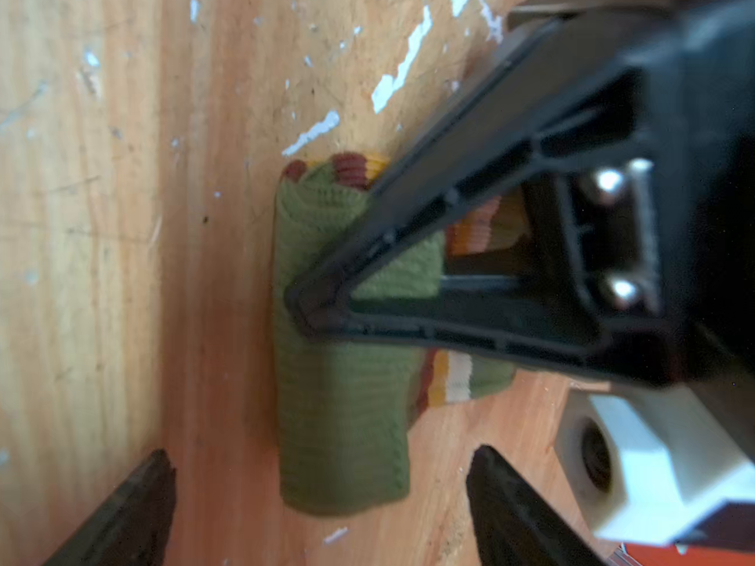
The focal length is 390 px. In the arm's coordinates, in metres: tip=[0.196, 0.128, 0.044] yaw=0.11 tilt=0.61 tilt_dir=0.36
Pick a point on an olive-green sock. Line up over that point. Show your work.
Olive-green sock: pixel (338, 420)
Going straight down, the gripper lands at: (263, 396)
Error right in the picture ≈ 0.008 m
Error up in the picture ≈ 0.007 m (measured in the arm's xy plane; from this camera angle, the point appears below the landing spot)
Picture right, in the arm's axes = (cos(yaw), sin(yaw)) = (cos(0.11), sin(0.11)) = (0.994, 0.110)
Picture up, in the arm's axes = (-sin(yaw), cos(yaw)) = (-0.110, 0.994)
Move = error right × picture right + error up × picture up = 0.008 × (0.994, 0.110) + 0.007 × (-0.110, 0.994) = (0.007, 0.008) m
Target = tip + move = (0.196, 0.128) + (0.007, 0.008) = (0.203, 0.136) m
Length of the move = √(0.007² + 0.008²) = 0.011 m
Lined up before the move (within 0.02 m)? 0.011 < 0.02, so yes
